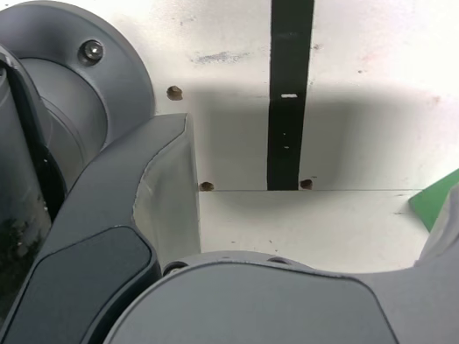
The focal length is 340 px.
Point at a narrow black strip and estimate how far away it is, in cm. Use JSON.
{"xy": [293, 59], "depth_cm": 17.5}
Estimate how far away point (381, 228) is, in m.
0.236
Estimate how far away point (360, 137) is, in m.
0.197
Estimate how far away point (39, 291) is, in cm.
6.3
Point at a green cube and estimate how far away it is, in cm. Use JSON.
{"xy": [431, 201], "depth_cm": 20.8}
